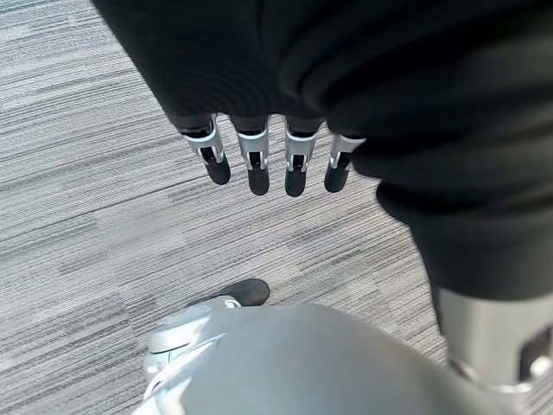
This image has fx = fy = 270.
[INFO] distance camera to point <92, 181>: 23.2 in
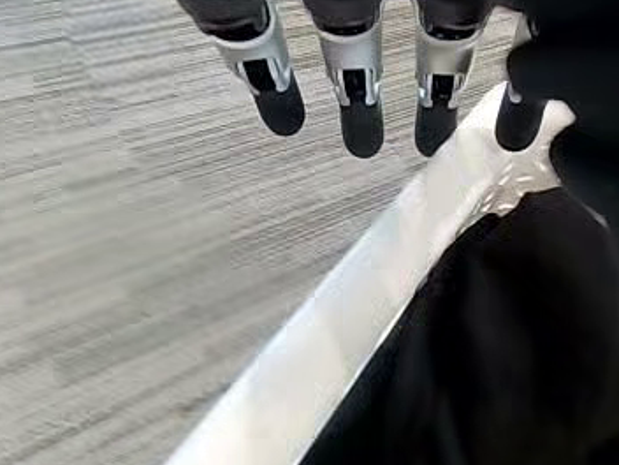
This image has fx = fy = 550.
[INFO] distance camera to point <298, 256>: 29.7 in
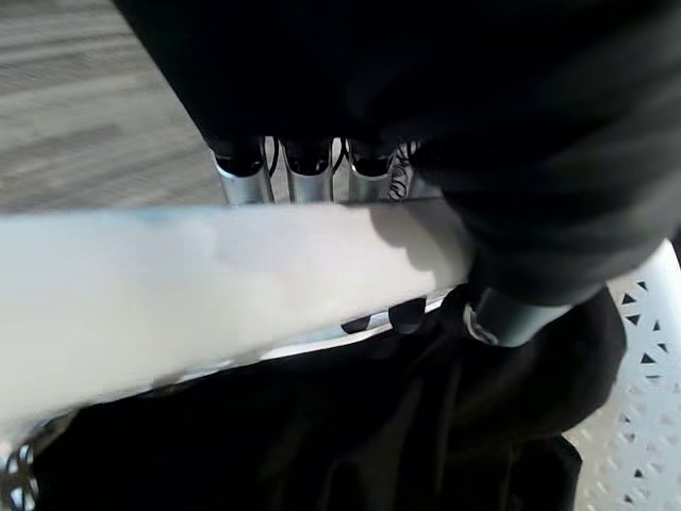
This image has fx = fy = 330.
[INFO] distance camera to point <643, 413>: 6.6 in
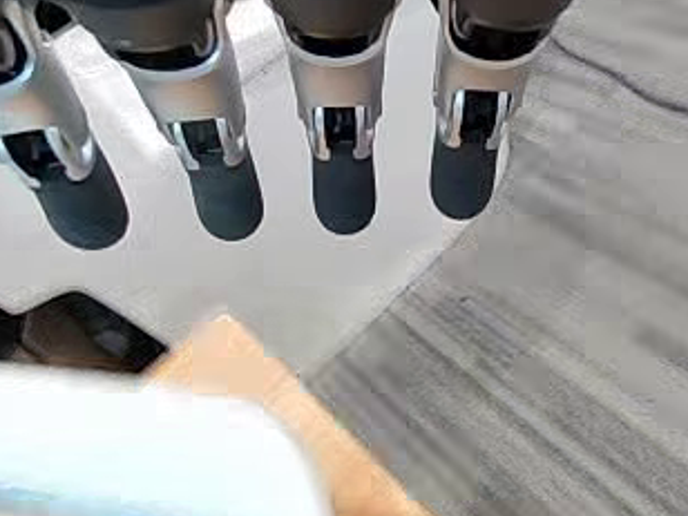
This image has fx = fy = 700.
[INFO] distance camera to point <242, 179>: 6.2 in
